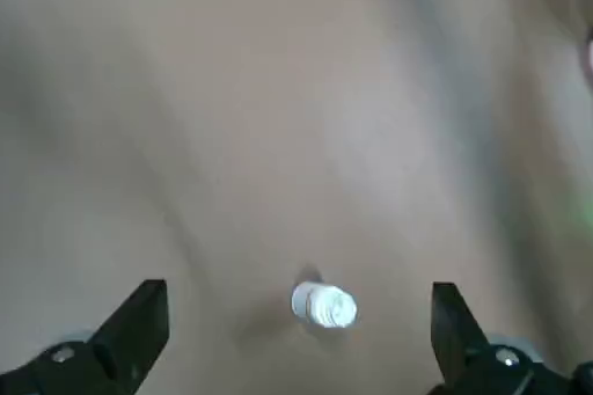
In the real world, how wide is the vitamin box?

About 1.4in

